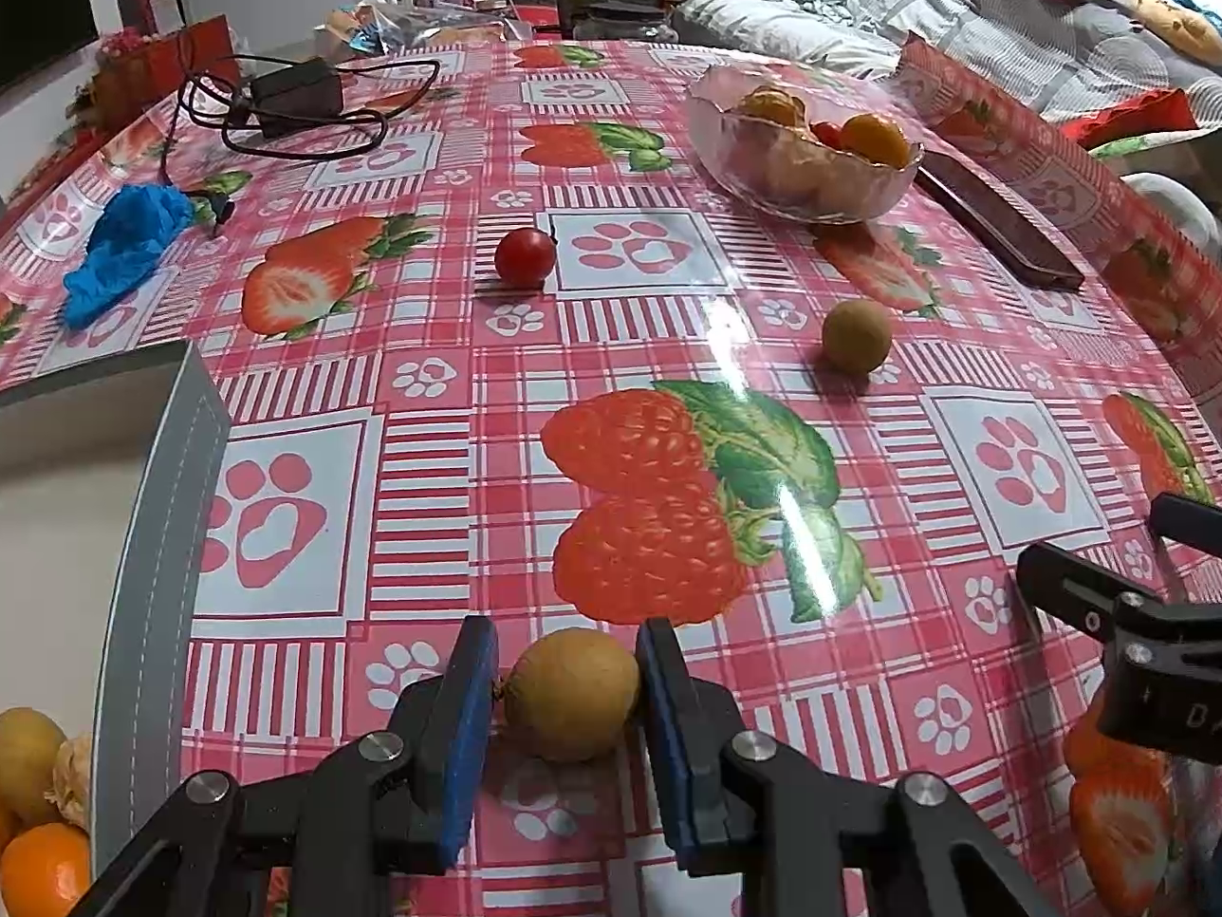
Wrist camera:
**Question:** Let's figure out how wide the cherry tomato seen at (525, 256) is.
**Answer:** roughly 2.1 cm

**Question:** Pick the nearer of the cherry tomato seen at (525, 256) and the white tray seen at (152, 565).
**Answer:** the white tray

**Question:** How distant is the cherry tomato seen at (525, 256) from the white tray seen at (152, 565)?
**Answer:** roughly 15.2 cm

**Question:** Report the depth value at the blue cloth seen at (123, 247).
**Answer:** roughly 22.8 cm

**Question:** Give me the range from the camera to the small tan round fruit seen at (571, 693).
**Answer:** roughly 10.0 cm

